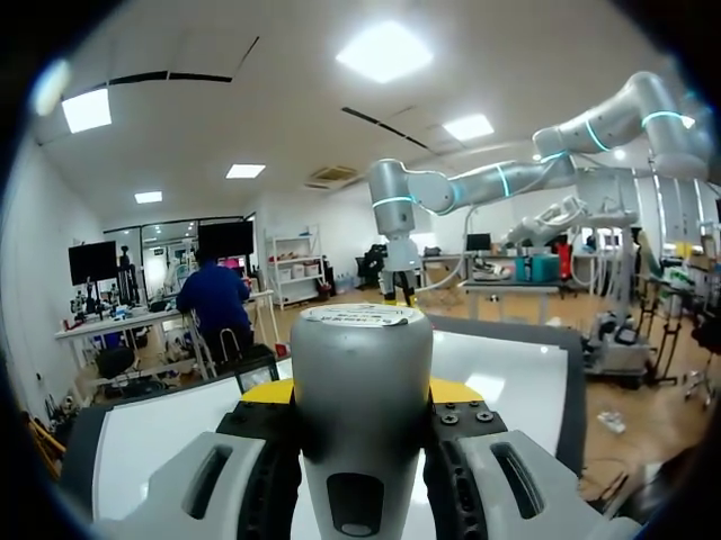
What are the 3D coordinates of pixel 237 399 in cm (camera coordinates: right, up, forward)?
(-25.1, -23.5, 37.0)

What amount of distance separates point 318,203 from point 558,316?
5.24 m

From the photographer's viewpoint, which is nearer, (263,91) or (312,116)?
(263,91)

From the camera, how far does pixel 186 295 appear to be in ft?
4.45

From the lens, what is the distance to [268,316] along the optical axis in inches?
167.78

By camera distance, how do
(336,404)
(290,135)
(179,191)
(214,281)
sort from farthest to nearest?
(179,191), (290,135), (214,281), (336,404)

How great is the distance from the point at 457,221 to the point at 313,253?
3.34 metres

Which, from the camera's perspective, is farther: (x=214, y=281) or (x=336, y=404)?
(x=214, y=281)

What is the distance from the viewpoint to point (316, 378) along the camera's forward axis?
71 mm

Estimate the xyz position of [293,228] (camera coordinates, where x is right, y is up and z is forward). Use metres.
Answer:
(-1.623, 1.121, 5.066)

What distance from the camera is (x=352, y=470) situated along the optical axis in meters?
0.07

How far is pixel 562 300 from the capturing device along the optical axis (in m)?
2.92

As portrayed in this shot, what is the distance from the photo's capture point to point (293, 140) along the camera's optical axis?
2.72 meters

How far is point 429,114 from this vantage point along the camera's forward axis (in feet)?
7.66

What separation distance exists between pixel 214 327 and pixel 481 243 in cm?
476.4

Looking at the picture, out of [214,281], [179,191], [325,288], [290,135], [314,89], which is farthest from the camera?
[325,288]

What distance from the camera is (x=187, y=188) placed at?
3.30 meters

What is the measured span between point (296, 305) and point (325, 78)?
4.25 meters

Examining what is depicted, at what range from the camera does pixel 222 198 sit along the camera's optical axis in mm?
4377

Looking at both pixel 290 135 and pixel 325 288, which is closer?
pixel 290 135

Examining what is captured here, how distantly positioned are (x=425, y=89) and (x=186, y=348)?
13.372 feet

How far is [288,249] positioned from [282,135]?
282.7cm

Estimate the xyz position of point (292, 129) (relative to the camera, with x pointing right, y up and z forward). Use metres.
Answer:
(-0.925, 1.870, 2.456)
